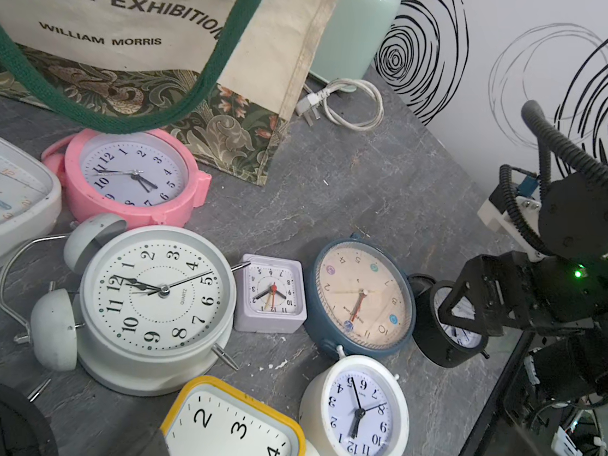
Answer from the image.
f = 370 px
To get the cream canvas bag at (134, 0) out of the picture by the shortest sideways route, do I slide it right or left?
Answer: left
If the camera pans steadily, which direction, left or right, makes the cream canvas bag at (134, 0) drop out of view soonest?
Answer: right
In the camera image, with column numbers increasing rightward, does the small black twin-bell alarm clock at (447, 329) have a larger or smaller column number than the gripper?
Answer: larger
